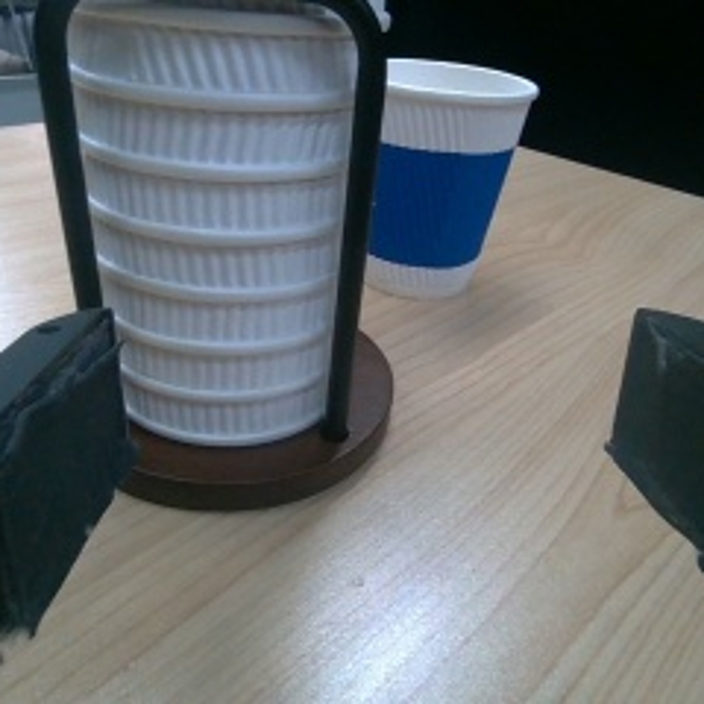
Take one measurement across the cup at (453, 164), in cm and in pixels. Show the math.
Actual span: about 10.7 cm
Endpoints: (440, 294), (464, 66)
Span in pixels = sqrt((464 - 440)^2 + (294 - 66)^2) = 229 px
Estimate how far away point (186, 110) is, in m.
0.132
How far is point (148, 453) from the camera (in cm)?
17.5
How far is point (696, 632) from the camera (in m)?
0.152
